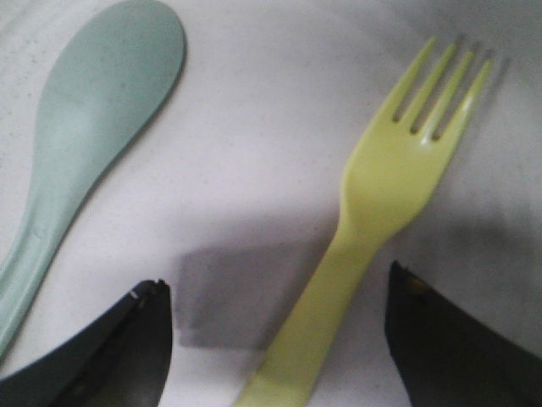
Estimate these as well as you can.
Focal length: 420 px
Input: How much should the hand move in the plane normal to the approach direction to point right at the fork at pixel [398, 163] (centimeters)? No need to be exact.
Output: 3 to the right / 4 up
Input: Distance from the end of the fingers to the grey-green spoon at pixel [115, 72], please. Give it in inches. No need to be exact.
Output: 3
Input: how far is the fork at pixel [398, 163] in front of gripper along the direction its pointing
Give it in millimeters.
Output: 19
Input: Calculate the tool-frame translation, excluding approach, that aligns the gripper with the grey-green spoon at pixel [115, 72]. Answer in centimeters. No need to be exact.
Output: 5 to the left / 6 up
